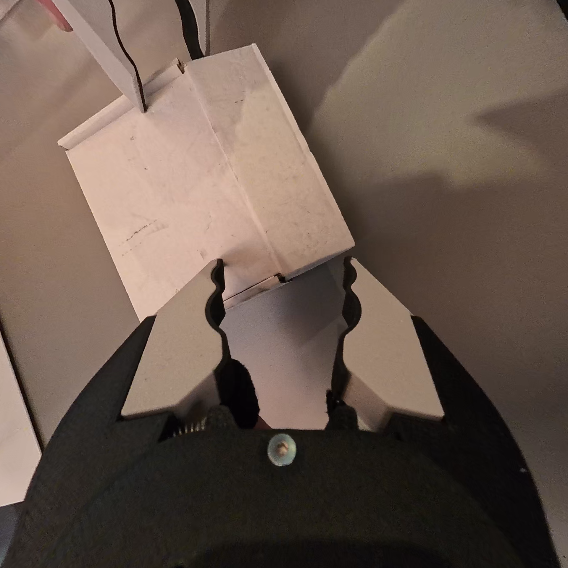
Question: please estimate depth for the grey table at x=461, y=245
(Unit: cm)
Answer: 17.3 centimetres

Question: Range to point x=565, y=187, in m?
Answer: 0.160 metres

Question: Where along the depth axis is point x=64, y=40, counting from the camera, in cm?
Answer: 22.6 centimetres

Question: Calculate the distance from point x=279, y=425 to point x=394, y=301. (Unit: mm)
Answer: 163 millimetres

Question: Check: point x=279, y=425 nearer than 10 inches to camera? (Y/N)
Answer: Y

